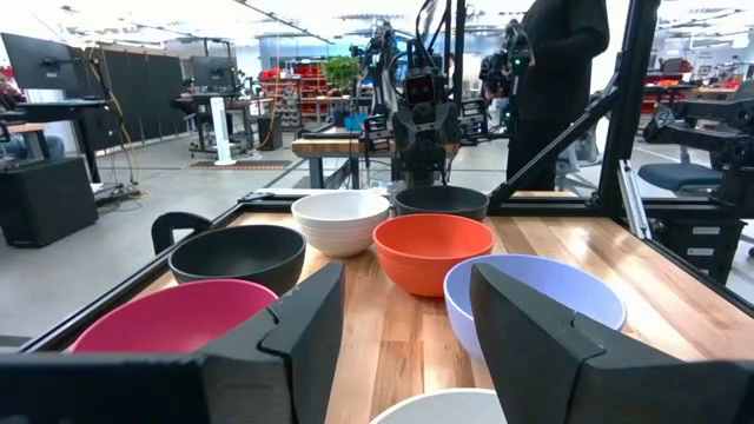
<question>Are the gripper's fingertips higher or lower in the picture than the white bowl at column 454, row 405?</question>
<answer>In the picture, the gripper's fingertips appear higher than the white bowl at column 454, row 405.</answer>
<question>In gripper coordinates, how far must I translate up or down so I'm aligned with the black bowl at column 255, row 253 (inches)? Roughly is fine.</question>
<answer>The up/down offset of the black bowl at column 255, row 253 from the tool axis, in the end effector's frame, is 7 in down.</answer>
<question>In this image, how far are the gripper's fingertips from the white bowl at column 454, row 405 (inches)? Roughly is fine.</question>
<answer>My estimate: 6 in.</answer>
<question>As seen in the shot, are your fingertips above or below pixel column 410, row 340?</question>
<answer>In the shot, the fingertips are above pixel column 410, row 340.</answer>
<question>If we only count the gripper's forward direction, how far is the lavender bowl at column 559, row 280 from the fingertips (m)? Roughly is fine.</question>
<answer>Roughly 0.24 m ahead of the tips.</answer>
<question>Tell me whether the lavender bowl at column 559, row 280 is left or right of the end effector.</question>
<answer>Should be right.</answer>
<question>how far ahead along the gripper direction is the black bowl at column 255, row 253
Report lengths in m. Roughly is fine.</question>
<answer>About 0.36 m along the axis.</answer>
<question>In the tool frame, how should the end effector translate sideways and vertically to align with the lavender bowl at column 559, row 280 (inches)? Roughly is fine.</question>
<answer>It's 7 in to the right and 5 in down in the gripper's frame.</answer>
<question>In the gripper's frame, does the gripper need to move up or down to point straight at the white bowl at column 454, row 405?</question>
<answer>In gripper coordinates, pointing straight at the white bowl at column 454, row 405 requires the gripper to move down.</answer>
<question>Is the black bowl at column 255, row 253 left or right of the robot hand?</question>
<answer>The answer is left.</answer>
